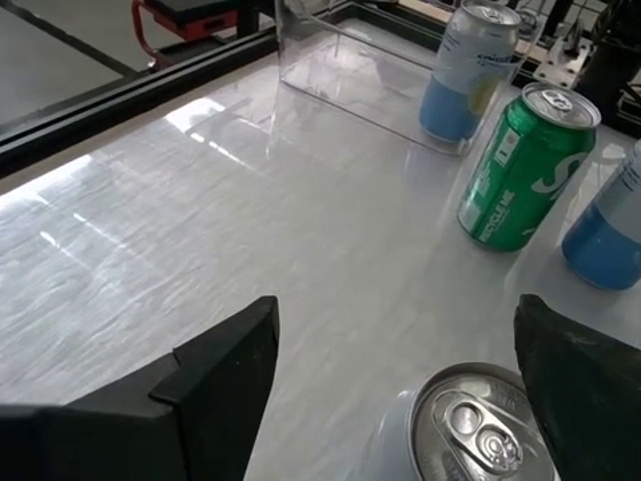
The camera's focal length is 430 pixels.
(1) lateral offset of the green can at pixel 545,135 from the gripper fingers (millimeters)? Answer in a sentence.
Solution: The off-center distance of the green can at pixel 545,135 from the gripper centerline is 110 mm to the right.
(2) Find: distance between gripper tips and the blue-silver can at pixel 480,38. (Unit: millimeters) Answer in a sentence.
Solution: The distance from the fingertips to the blue-silver can at pixel 480,38 is 338 mm.
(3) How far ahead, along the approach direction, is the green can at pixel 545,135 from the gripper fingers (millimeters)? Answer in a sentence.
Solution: The gripper's remaining advance to be level with the green can at pixel 545,135 is 191 mm.
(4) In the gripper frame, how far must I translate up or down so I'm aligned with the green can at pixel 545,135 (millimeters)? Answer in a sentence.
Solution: Looking through the wrist camera, the vertical separation between the gripper's forward line and the green can at pixel 545,135 is 26 mm up.
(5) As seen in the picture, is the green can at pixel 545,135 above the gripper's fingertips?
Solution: Yes.
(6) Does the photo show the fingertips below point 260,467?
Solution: No.
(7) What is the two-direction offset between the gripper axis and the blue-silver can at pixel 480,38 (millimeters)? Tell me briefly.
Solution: You'd move 92 mm to the right and 96 mm up.
